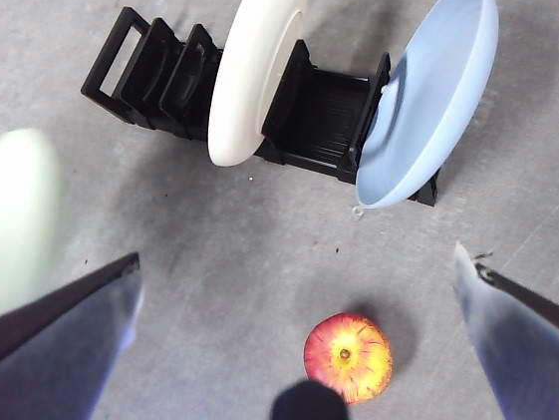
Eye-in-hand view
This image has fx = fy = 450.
The alignment correction needed for the apple at pixel (x=348, y=357) in the gripper's own frame is 36 mm right and 187 mm down.
Along the gripper's pointing direction, the apple at pixel (x=348, y=357) lies ahead of the fingertips by 165 mm.
